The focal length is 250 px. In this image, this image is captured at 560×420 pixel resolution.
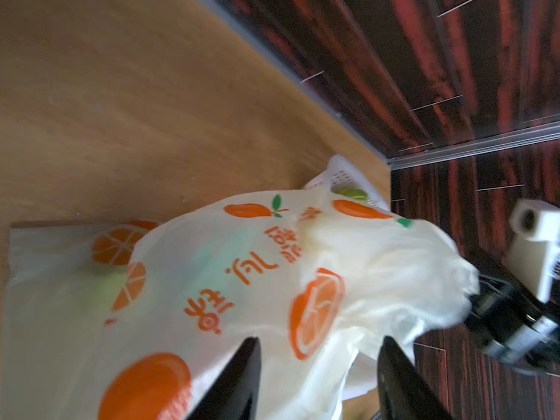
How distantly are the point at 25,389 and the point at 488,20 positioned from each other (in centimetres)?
67.8

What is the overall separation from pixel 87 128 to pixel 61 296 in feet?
0.494

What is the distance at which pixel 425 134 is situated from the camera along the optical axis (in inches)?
27.22

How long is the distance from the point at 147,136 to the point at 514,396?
0.949m

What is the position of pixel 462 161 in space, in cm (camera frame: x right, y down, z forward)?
(59.1, -14.7, 72.0)

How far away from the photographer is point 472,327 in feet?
0.743

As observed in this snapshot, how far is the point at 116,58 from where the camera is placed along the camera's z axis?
302 mm

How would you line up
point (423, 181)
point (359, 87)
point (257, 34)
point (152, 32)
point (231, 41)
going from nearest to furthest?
point (152, 32), point (231, 41), point (257, 34), point (359, 87), point (423, 181)

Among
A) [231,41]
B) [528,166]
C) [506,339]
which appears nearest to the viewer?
[506,339]

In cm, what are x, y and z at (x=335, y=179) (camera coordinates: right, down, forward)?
(10.8, -5.3, 45.4)

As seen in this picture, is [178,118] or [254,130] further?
[254,130]

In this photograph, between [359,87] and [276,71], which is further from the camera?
[359,87]

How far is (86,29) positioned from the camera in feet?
0.941

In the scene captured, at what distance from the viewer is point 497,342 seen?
0.206m

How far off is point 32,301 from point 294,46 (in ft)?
1.586

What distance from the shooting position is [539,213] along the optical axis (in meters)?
0.187

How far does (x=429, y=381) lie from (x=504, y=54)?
2.662ft

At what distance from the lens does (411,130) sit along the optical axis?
2.221 feet

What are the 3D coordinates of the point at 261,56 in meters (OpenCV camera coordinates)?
(-0.029, -0.258, 0.456)

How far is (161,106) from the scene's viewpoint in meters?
0.330

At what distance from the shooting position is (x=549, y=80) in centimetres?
43.1

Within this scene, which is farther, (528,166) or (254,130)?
(528,166)

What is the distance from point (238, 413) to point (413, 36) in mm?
522
